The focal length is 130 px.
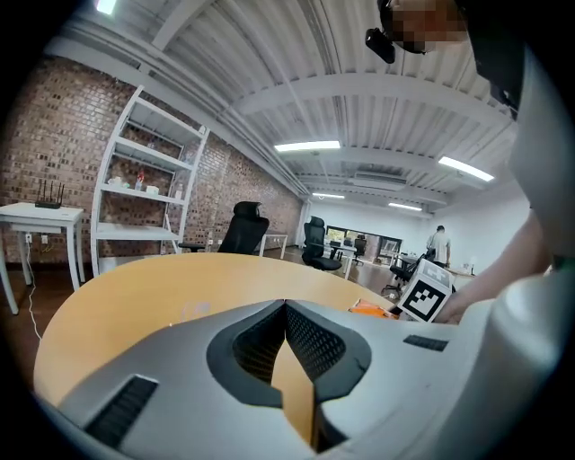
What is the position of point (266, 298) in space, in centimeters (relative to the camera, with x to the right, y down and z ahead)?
(-6.3, 22.4, 39.9)

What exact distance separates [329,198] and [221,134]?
448.6 cm

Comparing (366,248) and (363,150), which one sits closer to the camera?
(363,150)

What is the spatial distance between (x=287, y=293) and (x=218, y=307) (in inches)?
9.51

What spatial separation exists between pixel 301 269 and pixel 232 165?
2.567 m

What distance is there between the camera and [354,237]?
198.03 inches

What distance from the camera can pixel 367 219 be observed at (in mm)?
4738

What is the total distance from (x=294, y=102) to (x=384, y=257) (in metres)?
5.850

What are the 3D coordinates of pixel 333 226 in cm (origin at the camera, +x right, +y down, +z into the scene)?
(192.0, -5.5, 530.5)

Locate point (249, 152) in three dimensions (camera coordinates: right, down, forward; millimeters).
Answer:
(-822, -1694, 2735)

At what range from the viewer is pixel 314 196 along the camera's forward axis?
538.6cm

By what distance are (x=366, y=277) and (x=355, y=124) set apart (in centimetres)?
339.9

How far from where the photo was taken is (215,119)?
5.968 feet

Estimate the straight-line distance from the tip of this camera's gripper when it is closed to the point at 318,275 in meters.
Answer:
0.630

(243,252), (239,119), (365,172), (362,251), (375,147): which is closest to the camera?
(243,252)

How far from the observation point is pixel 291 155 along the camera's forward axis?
122.47 inches

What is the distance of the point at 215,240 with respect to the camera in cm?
245.3

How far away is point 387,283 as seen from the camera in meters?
2.733

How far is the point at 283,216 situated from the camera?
4.847 meters

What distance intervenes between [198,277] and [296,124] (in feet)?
9.315

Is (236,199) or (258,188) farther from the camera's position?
(258,188)

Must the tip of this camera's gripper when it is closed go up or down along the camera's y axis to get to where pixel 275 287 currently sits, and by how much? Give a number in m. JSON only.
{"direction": "down", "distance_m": 0.171}

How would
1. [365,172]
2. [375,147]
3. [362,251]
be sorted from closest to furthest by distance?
[375,147], [365,172], [362,251]

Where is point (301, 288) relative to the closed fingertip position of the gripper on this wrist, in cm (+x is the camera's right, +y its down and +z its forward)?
(5.2, 18.7, 39.9)

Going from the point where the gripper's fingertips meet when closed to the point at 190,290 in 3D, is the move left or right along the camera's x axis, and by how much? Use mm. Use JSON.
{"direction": "left", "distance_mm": 282}

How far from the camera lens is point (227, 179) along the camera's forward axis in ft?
8.064

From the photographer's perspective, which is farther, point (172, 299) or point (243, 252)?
point (243, 252)
